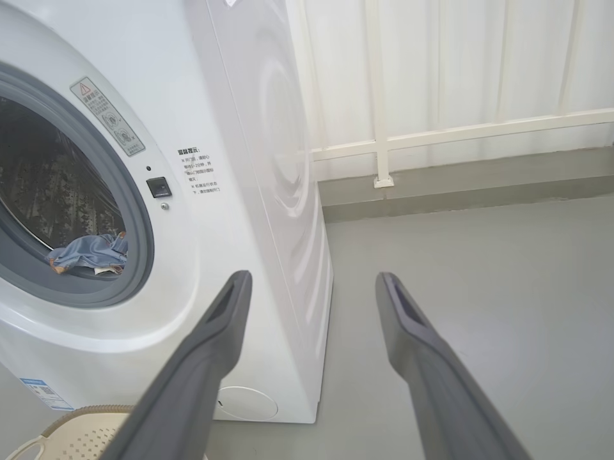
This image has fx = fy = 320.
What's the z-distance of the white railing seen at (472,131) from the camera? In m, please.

~1.137 meters

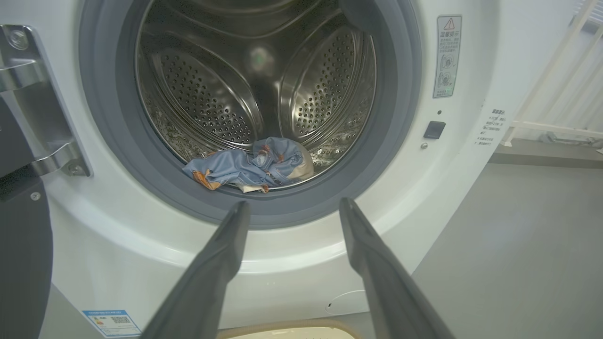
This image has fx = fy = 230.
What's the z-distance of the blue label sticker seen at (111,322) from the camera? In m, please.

~0.380 meters

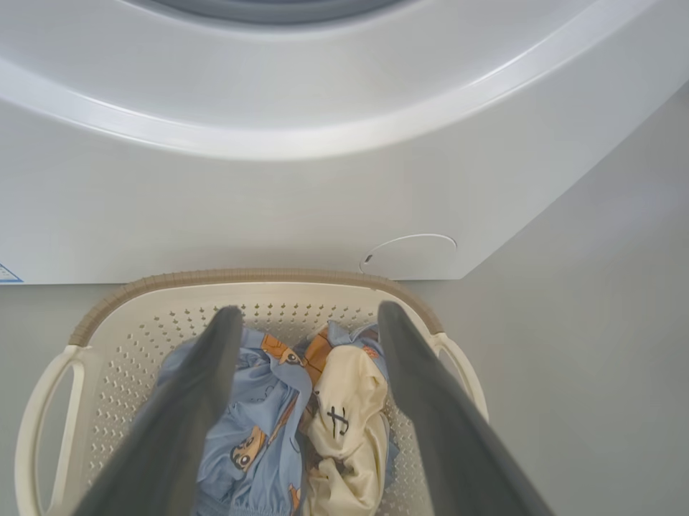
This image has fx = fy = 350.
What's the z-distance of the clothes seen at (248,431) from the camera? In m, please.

~0.266 meters

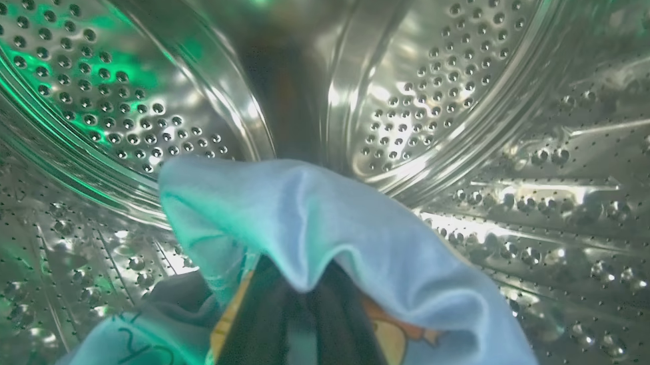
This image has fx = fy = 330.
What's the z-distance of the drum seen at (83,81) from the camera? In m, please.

~0.256 meters

